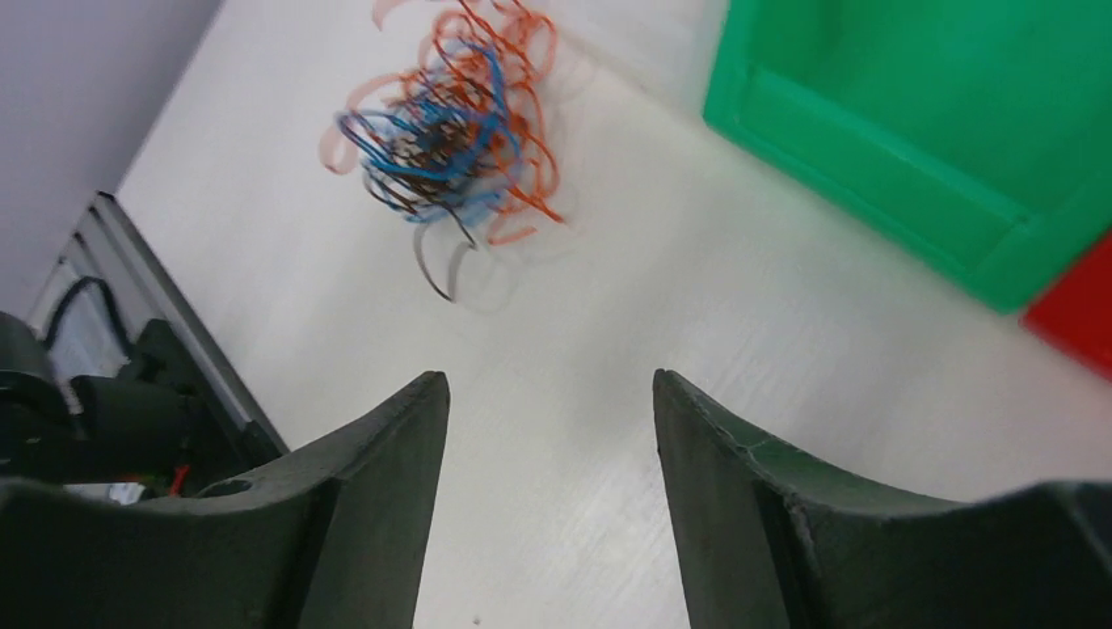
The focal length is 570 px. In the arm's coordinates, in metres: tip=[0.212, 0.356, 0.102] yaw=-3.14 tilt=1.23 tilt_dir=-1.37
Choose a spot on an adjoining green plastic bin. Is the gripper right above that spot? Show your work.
Adjoining green plastic bin: at (929, 105)
Where the gripper would land: (659, 417)
Gap right in the picture: about 0.109 m
Gap up in the picture: about 0.106 m
Picture right, in the arm's axes = (cos(yaw), sin(yaw)) = (cos(-3.14), sin(-3.14)) = (-1.000, -0.002)
Picture up, in the arm's axes = (-sin(yaw), cos(yaw)) = (0.002, -1.000)
Move = gap right * picture right + gap up * picture up = 0.109 * (-1.000, -0.002) + 0.106 * (0.002, -1.000) = (-0.109, -0.106) m
Goal = tip + move = (0.212, 0.356) + (-0.109, -0.106) = (0.103, 0.250) m
Distance to move = sqrt((-0.109)^2 + (-0.106)^2) = 0.152 m
Lined up (within 0.02 m)? 0.152 >= 0.02, so no
